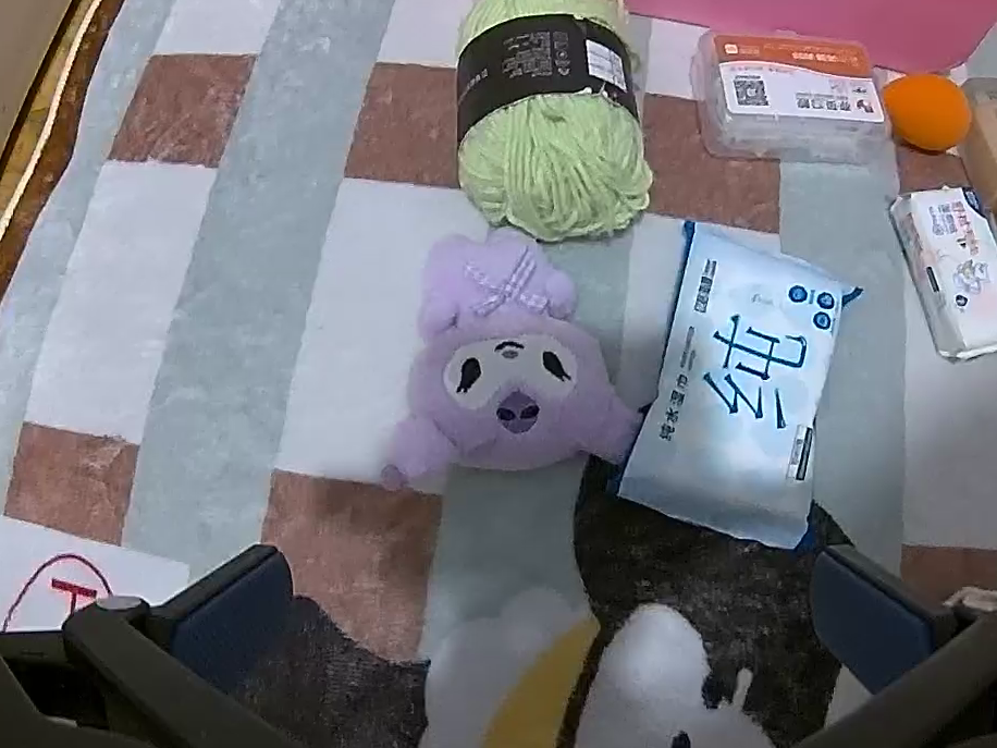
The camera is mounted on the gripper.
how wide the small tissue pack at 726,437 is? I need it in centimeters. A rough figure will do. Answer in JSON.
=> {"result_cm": 6}
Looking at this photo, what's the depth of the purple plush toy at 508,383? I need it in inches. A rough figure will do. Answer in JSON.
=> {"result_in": 12}
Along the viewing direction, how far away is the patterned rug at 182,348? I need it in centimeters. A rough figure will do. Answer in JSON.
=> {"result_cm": 33}
